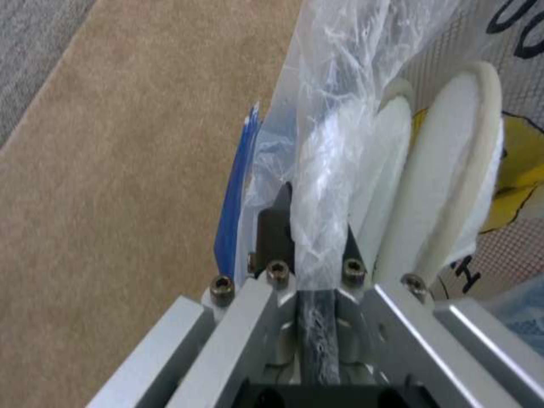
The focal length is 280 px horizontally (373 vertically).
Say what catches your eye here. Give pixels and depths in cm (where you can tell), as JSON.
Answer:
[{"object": "slippers", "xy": [447, 170], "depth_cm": 14.5}, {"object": "bin", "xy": [237, 198]}]

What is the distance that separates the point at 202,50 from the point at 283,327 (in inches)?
20.25

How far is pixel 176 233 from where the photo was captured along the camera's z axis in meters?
0.409

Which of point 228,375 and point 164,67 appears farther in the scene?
point 164,67

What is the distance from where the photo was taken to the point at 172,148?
0.449 m

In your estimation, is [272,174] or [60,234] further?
[60,234]

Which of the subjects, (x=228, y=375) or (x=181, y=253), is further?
(x=181, y=253)

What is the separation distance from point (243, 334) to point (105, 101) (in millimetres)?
483

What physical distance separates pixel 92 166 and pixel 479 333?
1.555 feet

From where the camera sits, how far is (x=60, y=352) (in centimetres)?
33.5

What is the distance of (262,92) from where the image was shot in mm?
523

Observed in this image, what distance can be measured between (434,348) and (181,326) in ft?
0.218

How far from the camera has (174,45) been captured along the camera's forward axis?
20.14 inches

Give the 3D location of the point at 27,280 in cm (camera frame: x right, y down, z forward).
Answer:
(-31.3, 7.0, 35.0)

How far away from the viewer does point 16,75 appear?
43.1 cm

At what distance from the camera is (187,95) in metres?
0.485

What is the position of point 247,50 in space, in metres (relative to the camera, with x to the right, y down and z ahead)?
(-0.051, -0.232, 0.547)

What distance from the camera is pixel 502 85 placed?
16.8 cm
